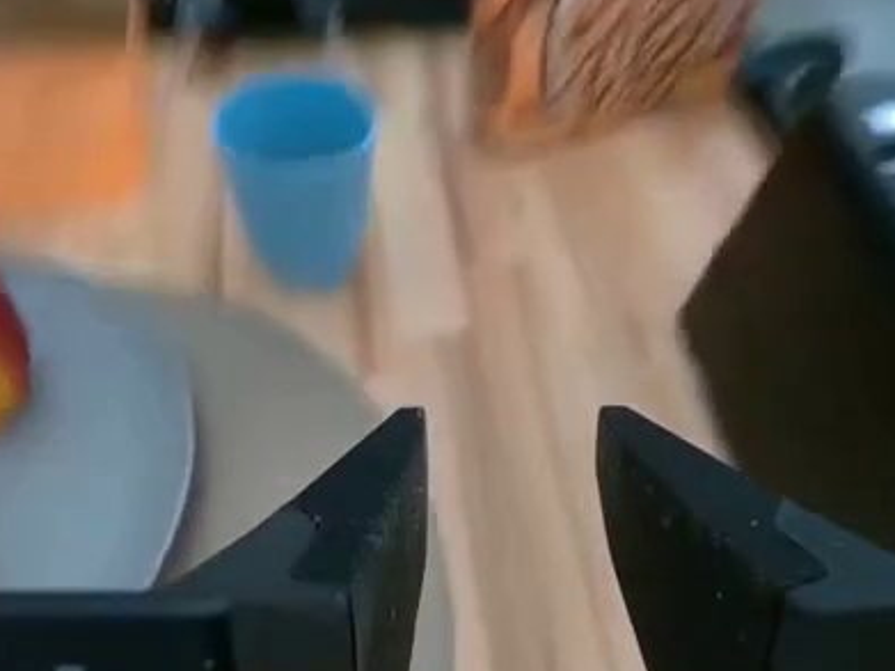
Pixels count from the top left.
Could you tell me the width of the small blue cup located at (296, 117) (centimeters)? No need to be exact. 7 cm
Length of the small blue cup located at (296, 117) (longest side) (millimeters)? 111 mm
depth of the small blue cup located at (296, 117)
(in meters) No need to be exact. 0.38 m
